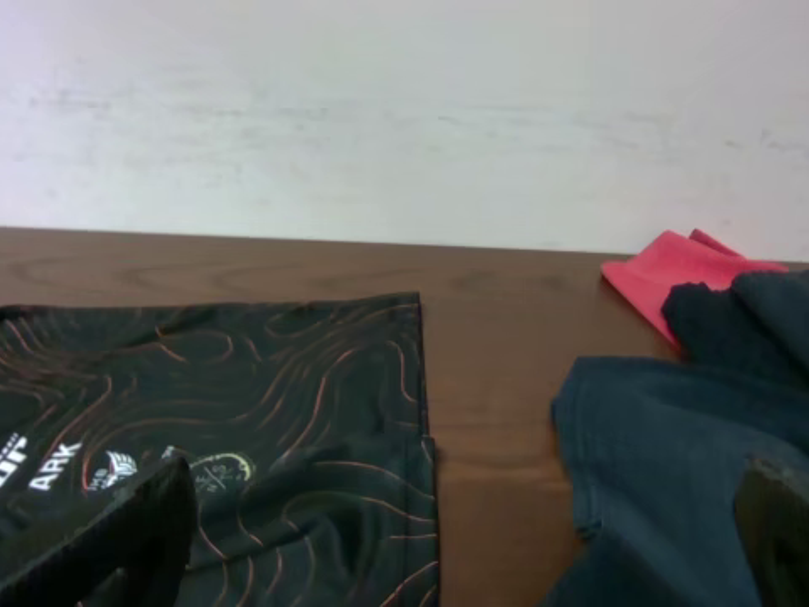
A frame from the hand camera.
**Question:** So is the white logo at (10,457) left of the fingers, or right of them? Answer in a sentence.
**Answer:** Compared with the jaws, the white logo at (10,457) is off to the left.

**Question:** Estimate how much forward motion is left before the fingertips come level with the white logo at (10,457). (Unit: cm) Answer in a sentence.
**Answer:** In the pointing direction, the distance still to close between the jaws and the white logo at (10,457) is 18.3 cm.

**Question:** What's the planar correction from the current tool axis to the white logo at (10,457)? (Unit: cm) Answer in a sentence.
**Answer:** Aligning the claw with the white logo at (10,457) in the gripper's own frame takes 27.1 cm left and 15.0 cm down.

